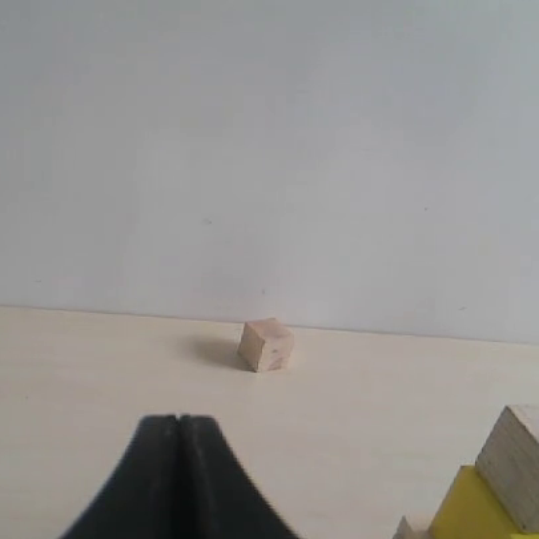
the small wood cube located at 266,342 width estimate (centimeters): 6
